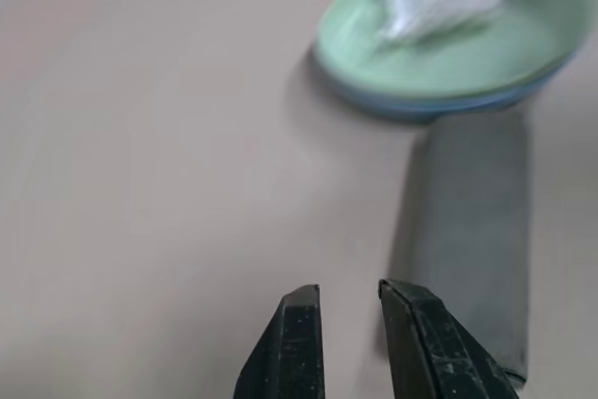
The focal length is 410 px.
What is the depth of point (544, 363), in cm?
19.6
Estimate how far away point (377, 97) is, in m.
0.27
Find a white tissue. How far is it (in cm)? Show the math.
Location: (415, 20)
Opposite edges: (387, 20), (483, 20)
Apparent size = 483 − 387 = 96 px
Actual size ≈ 7.4 cm
Distance = focal length × actual size ÷ apparent size = 410 × 7.4 ÷ 96 = 31.6 cm
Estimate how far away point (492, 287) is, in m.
0.20
